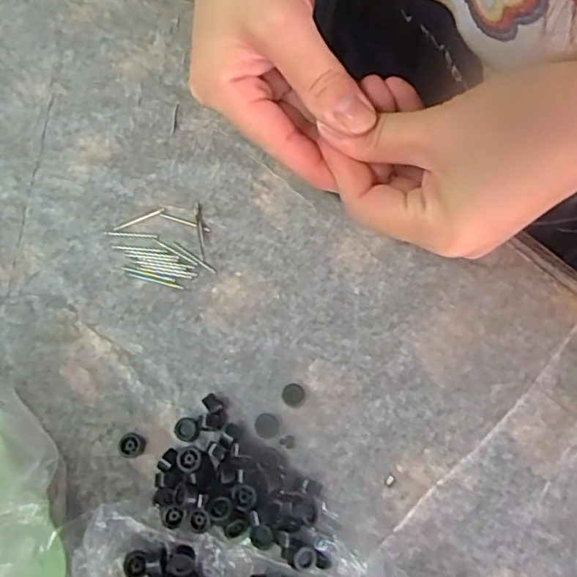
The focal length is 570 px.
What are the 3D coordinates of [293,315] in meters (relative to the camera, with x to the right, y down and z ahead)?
(0.002, 0.011, 0.240)

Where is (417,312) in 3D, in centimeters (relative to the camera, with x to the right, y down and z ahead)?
(5.4, 1.0, 23.8)

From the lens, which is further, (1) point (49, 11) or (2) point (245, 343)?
(1) point (49, 11)

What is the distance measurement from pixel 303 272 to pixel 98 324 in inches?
3.54

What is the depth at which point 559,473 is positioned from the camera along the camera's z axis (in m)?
0.212

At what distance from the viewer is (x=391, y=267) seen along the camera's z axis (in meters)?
0.247

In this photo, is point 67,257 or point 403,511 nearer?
point 403,511

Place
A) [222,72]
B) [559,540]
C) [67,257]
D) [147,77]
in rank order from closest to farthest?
[559,540] < [222,72] < [67,257] < [147,77]

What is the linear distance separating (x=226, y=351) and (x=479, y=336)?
10.4cm

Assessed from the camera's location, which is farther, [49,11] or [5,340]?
[49,11]

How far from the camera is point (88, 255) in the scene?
256mm

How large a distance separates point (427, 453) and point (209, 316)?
10.4 cm

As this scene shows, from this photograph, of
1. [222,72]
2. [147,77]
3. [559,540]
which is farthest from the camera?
[147,77]

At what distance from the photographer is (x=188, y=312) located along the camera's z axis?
0.799 feet

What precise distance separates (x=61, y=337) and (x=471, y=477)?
173 mm

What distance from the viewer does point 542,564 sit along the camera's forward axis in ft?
0.662

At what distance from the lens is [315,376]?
0.231m

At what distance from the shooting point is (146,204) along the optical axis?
26.4 cm

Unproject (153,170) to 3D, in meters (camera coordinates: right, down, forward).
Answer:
(-0.063, -0.055, 0.268)

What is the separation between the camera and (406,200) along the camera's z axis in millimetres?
219

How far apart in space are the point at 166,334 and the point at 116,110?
118mm

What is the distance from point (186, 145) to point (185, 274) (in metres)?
0.067

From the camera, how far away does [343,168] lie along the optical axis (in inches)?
9.20
